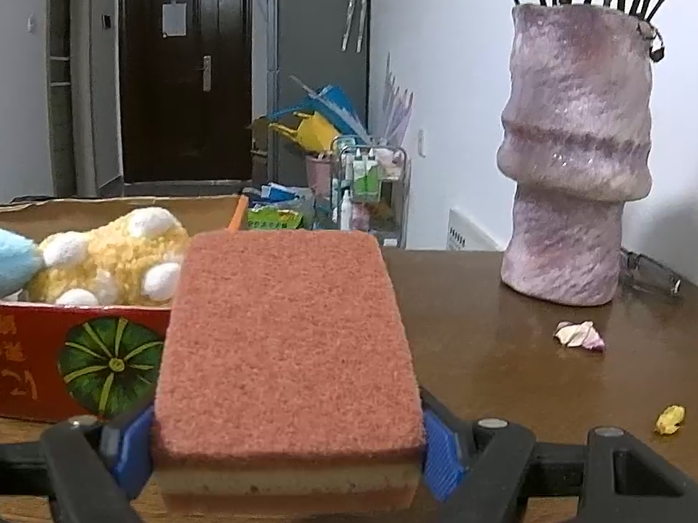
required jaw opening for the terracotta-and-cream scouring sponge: 6.2 centimeters
